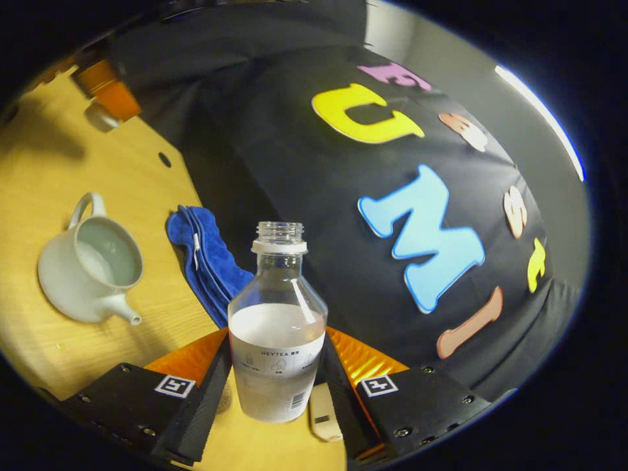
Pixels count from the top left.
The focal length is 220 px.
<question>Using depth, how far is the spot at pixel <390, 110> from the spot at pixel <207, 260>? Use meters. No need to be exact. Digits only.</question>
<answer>0.80</answer>
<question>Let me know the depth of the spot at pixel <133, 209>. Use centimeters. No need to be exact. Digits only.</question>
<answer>24</answer>
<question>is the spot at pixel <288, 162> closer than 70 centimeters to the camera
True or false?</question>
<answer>True.</answer>
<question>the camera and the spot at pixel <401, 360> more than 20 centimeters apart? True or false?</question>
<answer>True.</answer>
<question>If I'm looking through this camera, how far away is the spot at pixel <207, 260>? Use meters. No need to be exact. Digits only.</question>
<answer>0.30</answer>
